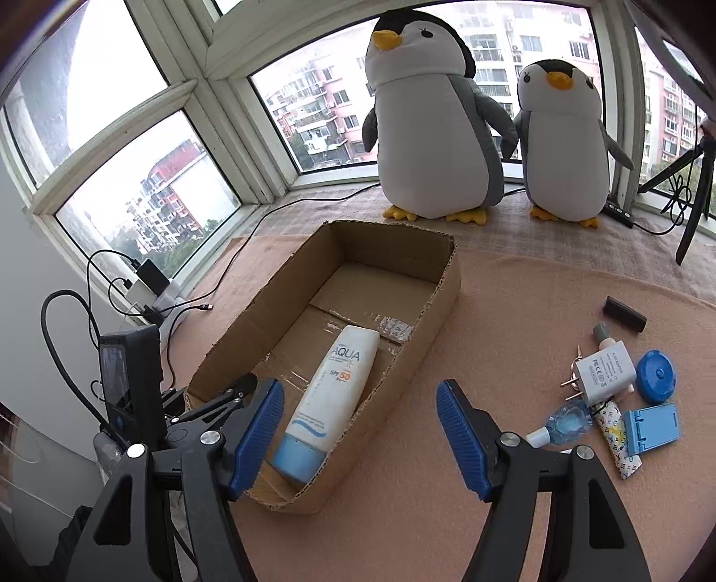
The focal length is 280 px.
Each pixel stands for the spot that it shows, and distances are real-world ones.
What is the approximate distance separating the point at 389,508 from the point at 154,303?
1.619 ft

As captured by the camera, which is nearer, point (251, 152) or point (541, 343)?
point (541, 343)

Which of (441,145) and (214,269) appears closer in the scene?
(441,145)

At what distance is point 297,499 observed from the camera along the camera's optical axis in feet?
0.460

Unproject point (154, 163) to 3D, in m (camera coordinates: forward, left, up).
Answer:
(0.399, 0.435, 0.313)

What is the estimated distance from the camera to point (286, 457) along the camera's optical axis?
179 mm

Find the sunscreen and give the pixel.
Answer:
(334, 396)

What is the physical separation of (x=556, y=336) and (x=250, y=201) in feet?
2.189

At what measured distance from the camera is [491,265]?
0.278 meters

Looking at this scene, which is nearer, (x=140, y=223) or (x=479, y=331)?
(x=479, y=331)

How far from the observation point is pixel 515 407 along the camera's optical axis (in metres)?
0.185

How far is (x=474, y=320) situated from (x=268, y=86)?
595 mm

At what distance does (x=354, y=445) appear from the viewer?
177 mm

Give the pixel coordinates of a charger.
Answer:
(604, 374)

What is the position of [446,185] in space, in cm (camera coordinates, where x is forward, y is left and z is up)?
(30.8, -10.8, 15.7)

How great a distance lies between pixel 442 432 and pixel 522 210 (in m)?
0.312

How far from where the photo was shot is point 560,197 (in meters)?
0.253

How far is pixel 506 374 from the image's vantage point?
204mm

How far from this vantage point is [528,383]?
0.631 feet
